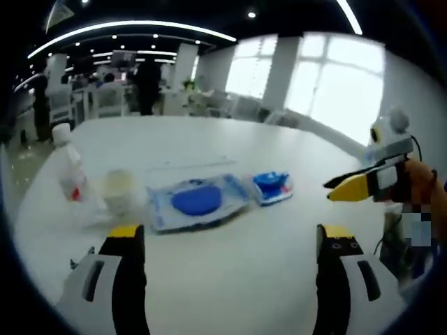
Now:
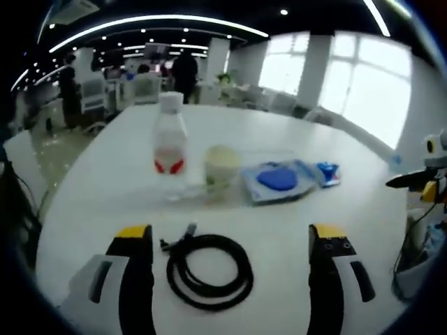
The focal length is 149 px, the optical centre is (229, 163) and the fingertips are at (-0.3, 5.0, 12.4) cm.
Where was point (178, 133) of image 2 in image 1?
[68, 162]
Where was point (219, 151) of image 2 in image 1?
[114, 177]
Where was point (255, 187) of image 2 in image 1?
[163, 213]
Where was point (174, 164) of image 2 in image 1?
[72, 192]
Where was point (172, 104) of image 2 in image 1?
[61, 137]
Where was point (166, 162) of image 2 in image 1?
[67, 190]
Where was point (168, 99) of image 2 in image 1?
[59, 132]
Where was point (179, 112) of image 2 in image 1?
[68, 143]
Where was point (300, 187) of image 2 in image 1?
[225, 209]
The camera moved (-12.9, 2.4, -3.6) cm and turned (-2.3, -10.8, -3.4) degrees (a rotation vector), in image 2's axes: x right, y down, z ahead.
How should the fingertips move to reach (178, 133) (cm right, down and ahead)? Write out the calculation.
In image 1: (68, 162)
Lens distortion: too large to triangulate
Estimated depth ~ 18.6 cm
Right of the camera ~ -6.7 cm
Down from the camera ~ -4.0 cm
Offset = (right, down, depth) - fingertips = (-6.7, -4.0, 18.6) - (-0.3, 5.0, 12.4) = (-6.4, -9.0, 6.2) cm
If I closed now, would that point be between the fingertips? no
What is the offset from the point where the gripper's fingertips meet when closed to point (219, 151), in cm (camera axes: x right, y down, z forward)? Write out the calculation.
In image 1: (114, 177)
Lens distortion: too large to triangulate
Estimated depth ~ 26.0 cm
Right of the camera = (x - centre x) * depth / focal length = (219 - 229) * 26.0 / 149 = -1.7 cm
Down from the camera = (y - centre y) * depth / focal length = (151 - 163) * 26.0 / 149 = -2.1 cm
Offset = (right, down, depth) - fingertips = (-1.7, -2.1, 26.0) - (-0.3, 5.0, 12.4) = (-1.4, -7.1, 13.6) cm
If I closed now, would that point be between the fingertips? no
